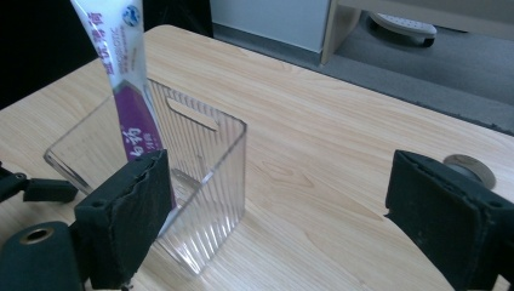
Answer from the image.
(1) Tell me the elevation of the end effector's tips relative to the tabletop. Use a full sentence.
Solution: The fingertips are 14.8cm off the tabletop.
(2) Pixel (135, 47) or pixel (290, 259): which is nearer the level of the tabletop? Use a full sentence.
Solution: Of pixel (135, 47) and pixel (290, 259), pixel (290, 259) is lower.
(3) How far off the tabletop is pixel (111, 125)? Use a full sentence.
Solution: Measured up from the tabletop, pixel (111, 125) is at 9.5cm.
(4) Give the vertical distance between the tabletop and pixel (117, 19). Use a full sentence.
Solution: Pixel (117, 19) is 16.7cm above the tabletop.
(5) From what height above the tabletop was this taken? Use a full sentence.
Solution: The lens's height over the tabletop is 23.8cm.
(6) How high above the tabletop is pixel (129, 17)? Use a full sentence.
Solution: Relative to the tabletop, the height of pixel (129, 17) is 16.6cm.
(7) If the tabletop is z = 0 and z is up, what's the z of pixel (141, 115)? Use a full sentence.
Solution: Relative to the tabletop, the height of pixel (141, 115) is 11.0cm.
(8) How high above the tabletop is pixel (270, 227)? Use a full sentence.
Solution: Measured up from the tabletop, pixel (270, 227) is at 0.0cm.
